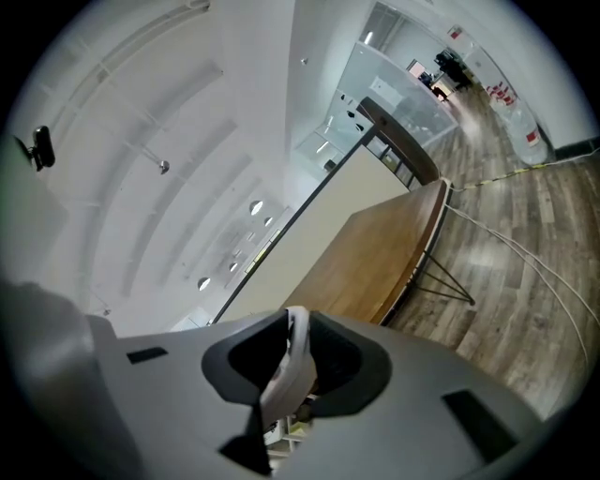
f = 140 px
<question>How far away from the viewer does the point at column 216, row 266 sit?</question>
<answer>5.46 metres.</answer>
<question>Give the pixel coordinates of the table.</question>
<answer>column 375, row 259</answer>
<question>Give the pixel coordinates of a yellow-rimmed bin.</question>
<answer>Not visible.</answer>
